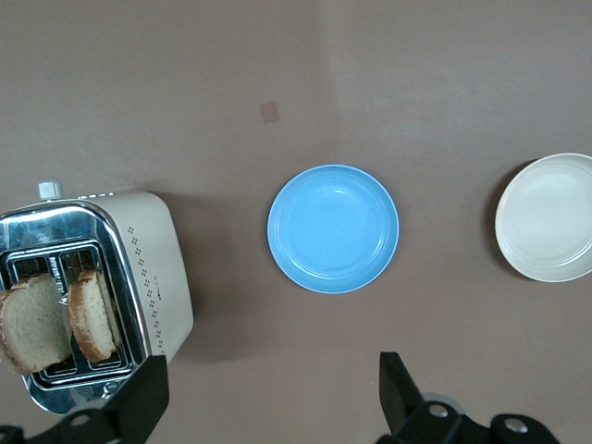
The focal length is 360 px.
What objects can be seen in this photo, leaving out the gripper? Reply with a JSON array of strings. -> ["toaster", "slice of bread", "slice of bread", "blue plate", "white plate"]
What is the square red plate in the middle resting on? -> The plate in the middle is round and blue, not square and red, and it rests on a plain greyish-brown surface.
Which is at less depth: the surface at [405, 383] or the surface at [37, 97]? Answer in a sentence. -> Between the surface at [37, 97] and the surface at [405, 383], the nearer to the camera turns out to be the surface at [405, 383].
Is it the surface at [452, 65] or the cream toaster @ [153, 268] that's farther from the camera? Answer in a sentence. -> Of the surface at [452, 65] and the cream toaster @ [153, 268], the camera is farther from the surface at [452, 65].
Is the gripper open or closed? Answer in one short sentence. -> The gripper is open, with its two black fingers set well apart.
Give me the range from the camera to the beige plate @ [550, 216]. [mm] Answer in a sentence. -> The beige plate @ [550, 216] appears at a camera distance of 543 millimeters.
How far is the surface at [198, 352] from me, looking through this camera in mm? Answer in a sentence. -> The estimated depth of the surface at [198, 352] from the camera is 601 millimeters.
